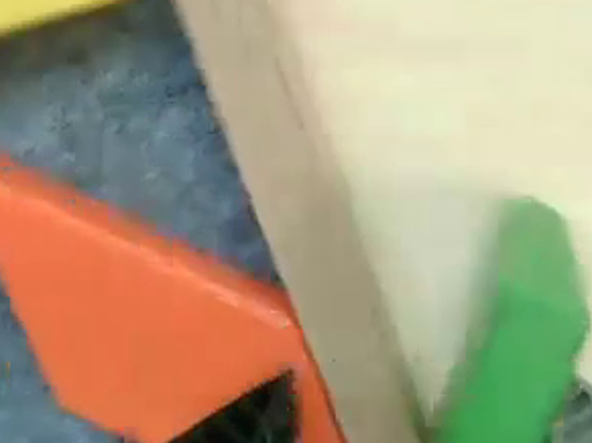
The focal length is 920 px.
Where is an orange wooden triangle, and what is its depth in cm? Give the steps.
Pixel: (147, 334)
Endpoints: (124, 433), (211, 256)
Apparent span = √((211 - 124)² + (433 - 256)²) = 197 px
True span ≈ 2.7 cm
Distance = focal length · true span / apparent span = 920 · 2.7 / 197 = 12.6 cm
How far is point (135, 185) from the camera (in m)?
0.127
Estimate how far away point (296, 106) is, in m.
0.116
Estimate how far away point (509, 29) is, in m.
0.117
